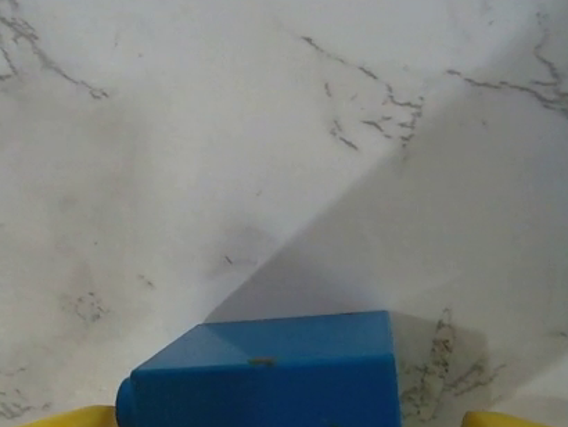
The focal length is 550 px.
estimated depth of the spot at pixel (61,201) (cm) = 11.4
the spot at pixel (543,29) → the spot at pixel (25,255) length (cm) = 11.1
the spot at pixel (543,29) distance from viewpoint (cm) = 9.8
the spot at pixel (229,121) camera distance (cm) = 10.8
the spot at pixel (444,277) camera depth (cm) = 10.2
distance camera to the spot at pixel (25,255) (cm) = 11.5
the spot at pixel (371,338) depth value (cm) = 8.2
